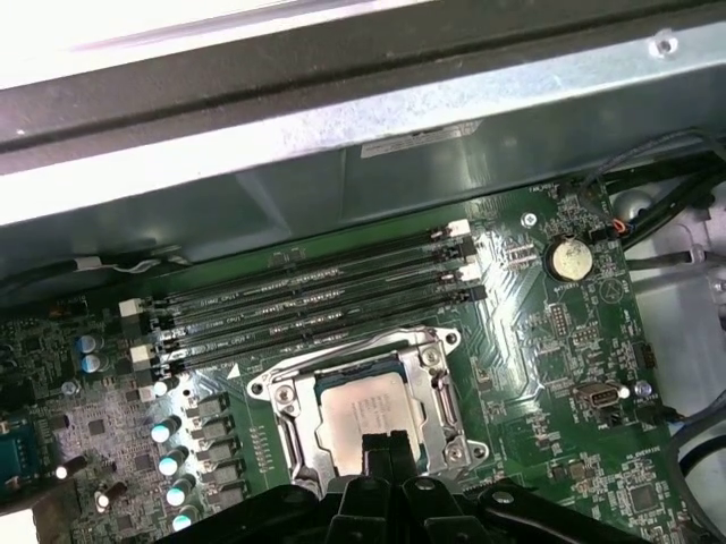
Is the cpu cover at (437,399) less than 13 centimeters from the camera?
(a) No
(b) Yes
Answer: (a) No
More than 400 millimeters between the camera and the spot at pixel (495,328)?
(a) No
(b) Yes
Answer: (a) No
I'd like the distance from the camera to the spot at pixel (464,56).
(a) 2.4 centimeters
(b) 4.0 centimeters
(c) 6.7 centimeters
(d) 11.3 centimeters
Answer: (c) 6.7 centimeters
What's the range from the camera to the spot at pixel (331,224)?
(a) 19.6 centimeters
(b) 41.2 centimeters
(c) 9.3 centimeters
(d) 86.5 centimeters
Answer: (a) 19.6 centimeters
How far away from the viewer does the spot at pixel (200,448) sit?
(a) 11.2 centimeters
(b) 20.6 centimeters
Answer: (b) 20.6 centimeters
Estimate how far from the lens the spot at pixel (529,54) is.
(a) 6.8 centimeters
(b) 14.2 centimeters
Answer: (a) 6.8 centimeters
